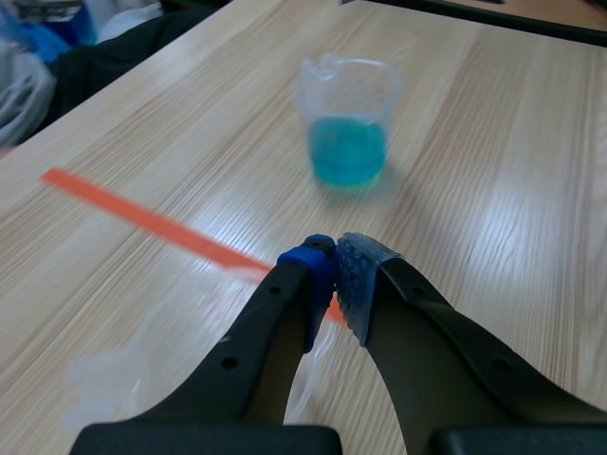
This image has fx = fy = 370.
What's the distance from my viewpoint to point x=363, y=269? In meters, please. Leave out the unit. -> 0.107
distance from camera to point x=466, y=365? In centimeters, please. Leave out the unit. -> 6.7
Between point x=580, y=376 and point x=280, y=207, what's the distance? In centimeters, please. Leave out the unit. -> 26.4
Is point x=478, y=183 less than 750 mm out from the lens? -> yes
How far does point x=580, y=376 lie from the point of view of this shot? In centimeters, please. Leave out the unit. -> 25.3
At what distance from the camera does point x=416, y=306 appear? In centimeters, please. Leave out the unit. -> 8.4
